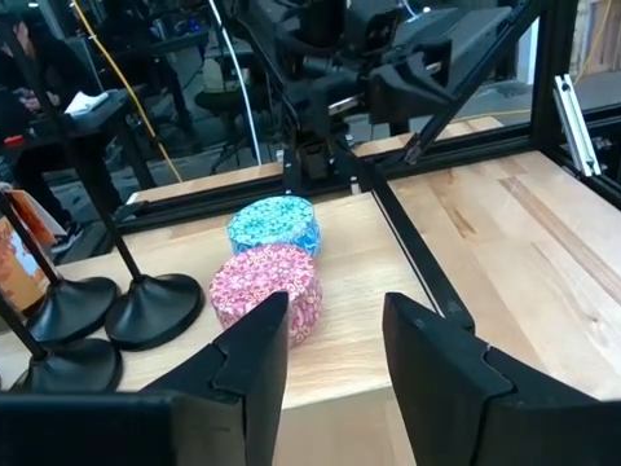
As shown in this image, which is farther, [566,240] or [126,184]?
[126,184]

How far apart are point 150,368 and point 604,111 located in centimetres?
82.2

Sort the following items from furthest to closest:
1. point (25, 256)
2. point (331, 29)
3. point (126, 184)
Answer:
point (126, 184), point (331, 29), point (25, 256)

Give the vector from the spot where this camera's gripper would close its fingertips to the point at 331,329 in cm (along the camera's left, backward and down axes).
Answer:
(-0.6, -14.2, 3.7)

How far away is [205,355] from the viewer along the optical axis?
68 mm

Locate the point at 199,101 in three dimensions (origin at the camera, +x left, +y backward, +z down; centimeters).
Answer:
(78.6, -294.5, -92.9)

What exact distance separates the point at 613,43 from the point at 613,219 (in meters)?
3.753

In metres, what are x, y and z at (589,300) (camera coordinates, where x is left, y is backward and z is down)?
(-0.278, -0.423, 0.068)

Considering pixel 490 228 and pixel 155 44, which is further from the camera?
pixel 155 44

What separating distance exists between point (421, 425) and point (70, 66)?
290.2cm

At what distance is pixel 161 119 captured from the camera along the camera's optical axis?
330.1cm

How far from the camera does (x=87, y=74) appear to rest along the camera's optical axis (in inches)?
93.36

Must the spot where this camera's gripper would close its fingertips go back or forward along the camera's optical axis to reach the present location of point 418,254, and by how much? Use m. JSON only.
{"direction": "forward", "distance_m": 0.179}

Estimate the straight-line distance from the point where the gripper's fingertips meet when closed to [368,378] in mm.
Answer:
122

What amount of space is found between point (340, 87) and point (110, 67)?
2570mm

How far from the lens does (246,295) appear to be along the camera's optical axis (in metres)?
0.228

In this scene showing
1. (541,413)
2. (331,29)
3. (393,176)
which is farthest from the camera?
(393,176)

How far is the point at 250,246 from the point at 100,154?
8.353 ft

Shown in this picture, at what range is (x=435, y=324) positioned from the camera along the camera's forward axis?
0.085 m

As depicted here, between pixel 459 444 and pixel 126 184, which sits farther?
pixel 126 184

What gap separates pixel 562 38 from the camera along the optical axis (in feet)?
2.007

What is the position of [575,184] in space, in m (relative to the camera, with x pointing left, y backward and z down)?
(-0.372, -0.600, -0.068)

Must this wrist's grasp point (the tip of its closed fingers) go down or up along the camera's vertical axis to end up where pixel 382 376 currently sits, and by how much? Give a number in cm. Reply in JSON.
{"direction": "down", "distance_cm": 5.3}

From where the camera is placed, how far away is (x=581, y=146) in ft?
2.034

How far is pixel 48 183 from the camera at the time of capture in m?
2.836

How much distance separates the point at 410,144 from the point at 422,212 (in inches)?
5.25

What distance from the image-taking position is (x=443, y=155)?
2.346ft
